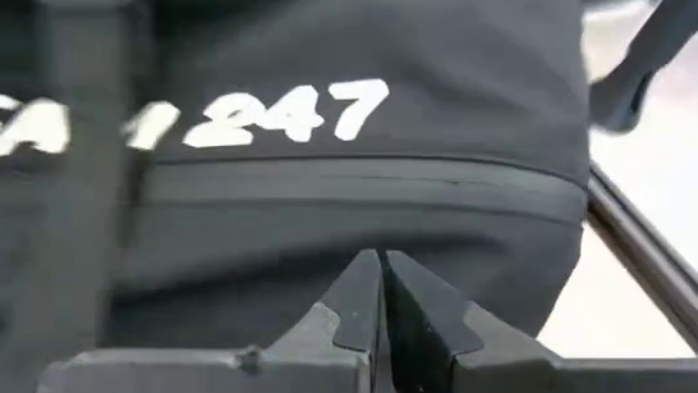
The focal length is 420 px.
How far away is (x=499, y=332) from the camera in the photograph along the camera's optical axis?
0.064 m

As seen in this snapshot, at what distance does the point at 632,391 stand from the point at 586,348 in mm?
212

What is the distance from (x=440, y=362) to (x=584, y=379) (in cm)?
3.1

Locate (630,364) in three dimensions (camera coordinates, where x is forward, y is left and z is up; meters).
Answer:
(0.035, -0.023, -0.014)

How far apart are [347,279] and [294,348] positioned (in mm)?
29

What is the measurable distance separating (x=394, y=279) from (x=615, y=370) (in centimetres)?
5.7

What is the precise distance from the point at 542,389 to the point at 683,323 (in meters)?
0.249

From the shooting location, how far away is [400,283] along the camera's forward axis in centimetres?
8.5

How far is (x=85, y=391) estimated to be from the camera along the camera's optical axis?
34 mm

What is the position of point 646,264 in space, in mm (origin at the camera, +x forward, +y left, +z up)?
(234, -167, -38)

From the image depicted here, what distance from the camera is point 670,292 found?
0.741 feet

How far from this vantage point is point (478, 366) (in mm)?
52

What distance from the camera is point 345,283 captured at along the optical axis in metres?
0.083

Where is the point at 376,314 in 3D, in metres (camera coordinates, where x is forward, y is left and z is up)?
(0.071, -0.005, -0.020)

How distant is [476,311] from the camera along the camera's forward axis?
7.1 cm

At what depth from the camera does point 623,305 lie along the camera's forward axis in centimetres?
22.7

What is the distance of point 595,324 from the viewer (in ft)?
0.722
